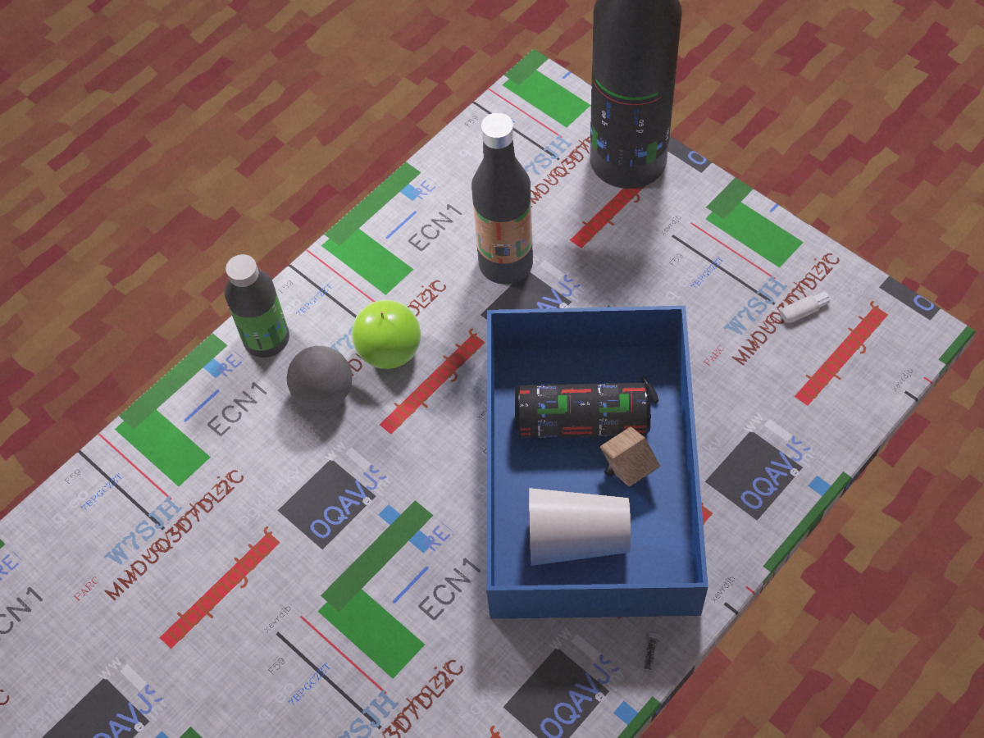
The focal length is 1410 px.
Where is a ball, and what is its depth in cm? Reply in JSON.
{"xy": [319, 378], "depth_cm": 140.8}
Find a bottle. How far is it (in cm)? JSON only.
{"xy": [255, 307], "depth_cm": 141.4}
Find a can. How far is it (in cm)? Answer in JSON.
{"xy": [581, 410], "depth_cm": 138.7}
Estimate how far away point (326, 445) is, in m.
1.44
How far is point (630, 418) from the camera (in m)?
1.39
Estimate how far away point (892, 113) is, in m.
2.81
